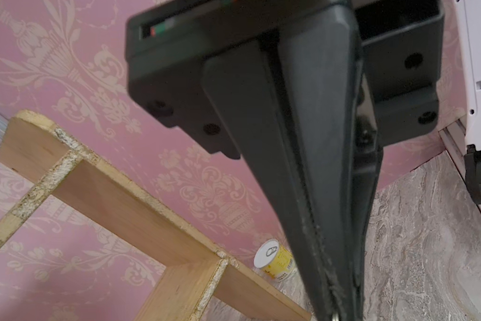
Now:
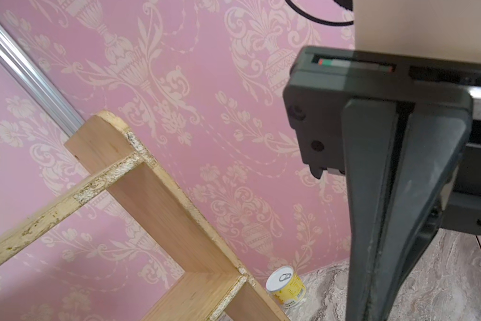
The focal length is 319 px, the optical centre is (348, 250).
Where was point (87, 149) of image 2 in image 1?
[20, 157]
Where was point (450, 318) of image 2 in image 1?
[441, 258]
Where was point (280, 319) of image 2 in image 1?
[272, 294]
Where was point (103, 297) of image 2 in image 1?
[90, 309]
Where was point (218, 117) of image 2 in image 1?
hidden
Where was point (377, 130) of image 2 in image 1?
moved
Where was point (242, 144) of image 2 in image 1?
hidden
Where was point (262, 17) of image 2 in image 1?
out of view
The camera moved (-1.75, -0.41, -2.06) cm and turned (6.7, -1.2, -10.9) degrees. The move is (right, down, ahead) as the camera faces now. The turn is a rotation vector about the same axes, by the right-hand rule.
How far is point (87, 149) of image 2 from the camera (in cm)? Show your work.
Same point in image 1: (20, 157)
Lens distortion: small, but non-square pixels can throw off triangulation
Depth ≈ 45.7 cm
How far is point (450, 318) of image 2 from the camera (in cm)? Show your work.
Same point in image 1: (441, 258)
Lens distortion: small
Corrected for the turn = (441, 258) rotated by (-6.7, 1.2, 10.9) degrees = (443, 314)
Disparity in x = 443 - 450 = -7 px, too small to triangulate
Depth ≈ 53.5 cm
